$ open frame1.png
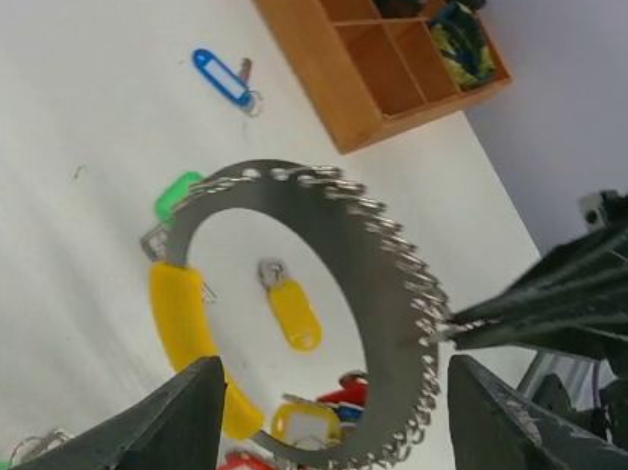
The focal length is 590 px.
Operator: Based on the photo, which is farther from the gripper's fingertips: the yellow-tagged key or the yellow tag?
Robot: yellow-tagged key
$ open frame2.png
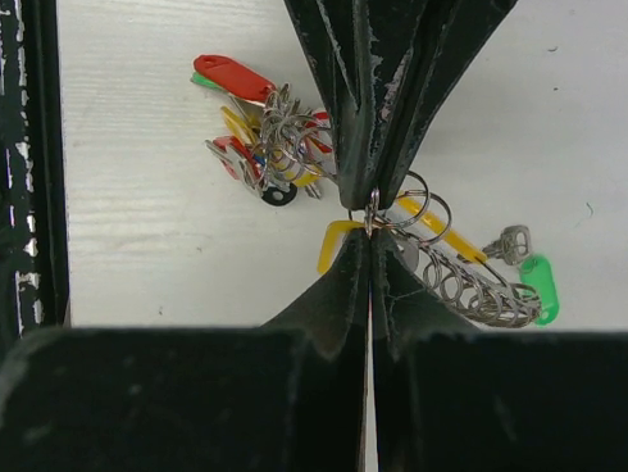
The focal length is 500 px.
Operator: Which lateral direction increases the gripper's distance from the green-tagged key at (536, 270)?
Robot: left
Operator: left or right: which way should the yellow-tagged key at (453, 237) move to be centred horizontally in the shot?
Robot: left
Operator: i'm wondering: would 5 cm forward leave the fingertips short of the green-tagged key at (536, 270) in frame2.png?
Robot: yep
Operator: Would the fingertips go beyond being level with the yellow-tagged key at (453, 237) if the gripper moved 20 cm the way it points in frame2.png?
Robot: yep
